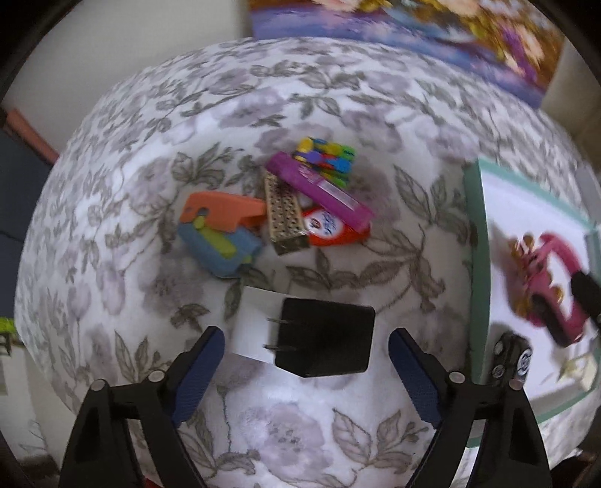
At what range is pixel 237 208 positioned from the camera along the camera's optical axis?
5.93 inches

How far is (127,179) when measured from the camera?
19.6 centimetres

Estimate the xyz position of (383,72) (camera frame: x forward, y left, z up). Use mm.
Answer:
(197, -96, 235)

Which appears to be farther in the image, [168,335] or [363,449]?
[168,335]

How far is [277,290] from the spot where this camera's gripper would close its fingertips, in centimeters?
3.5

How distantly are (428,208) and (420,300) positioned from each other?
0.244 feet

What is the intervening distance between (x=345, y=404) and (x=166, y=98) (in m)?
0.429

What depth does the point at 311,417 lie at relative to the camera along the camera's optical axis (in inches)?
5.22

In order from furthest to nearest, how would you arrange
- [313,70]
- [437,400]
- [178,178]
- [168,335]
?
1. [313,70]
2. [178,178]
3. [168,335]
4. [437,400]

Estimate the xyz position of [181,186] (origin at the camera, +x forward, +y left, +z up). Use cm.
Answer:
(18.4, 11.4, 7.2)

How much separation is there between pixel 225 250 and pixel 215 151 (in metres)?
0.113

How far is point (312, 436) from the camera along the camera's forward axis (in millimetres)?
129

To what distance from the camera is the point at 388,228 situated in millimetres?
161

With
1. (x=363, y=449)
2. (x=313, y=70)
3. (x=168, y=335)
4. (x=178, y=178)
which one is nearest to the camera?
(x=363, y=449)

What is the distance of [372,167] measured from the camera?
0.570ft

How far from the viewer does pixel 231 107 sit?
19.6cm

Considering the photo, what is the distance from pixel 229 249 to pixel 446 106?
287 mm

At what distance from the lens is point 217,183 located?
182 mm

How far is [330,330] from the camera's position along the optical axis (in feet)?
0.346

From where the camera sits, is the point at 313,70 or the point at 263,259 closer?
the point at 263,259

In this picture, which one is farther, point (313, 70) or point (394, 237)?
point (313, 70)

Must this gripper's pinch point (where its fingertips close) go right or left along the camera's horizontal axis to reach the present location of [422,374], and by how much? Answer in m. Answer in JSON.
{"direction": "right", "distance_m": 0.046}

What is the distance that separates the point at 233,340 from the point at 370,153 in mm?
179

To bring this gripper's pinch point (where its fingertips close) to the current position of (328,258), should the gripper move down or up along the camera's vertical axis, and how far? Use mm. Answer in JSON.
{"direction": "up", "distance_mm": 38}

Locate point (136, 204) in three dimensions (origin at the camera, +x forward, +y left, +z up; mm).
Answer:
(185, 172, 62)

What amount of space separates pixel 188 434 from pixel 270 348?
12.1cm

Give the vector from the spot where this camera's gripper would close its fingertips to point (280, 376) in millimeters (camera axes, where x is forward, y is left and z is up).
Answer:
(11, 16, -41)
